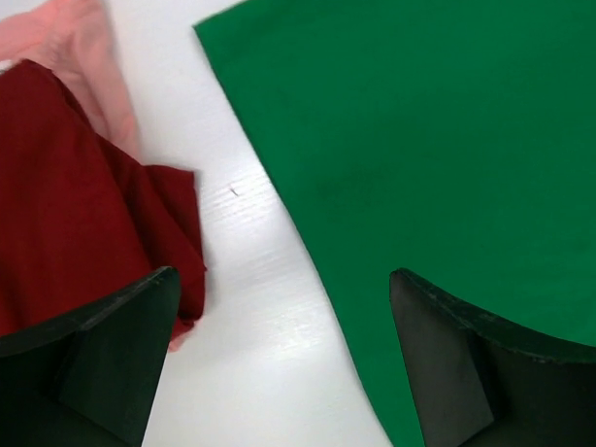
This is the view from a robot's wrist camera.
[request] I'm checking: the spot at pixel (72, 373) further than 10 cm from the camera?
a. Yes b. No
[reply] b
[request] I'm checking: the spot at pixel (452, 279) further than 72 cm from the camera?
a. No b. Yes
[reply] a
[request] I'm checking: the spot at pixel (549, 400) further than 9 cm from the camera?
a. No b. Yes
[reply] a
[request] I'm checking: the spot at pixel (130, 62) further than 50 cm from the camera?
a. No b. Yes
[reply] a
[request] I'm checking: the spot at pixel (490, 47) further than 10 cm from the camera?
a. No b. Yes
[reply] b
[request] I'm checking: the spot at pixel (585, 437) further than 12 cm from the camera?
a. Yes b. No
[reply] b
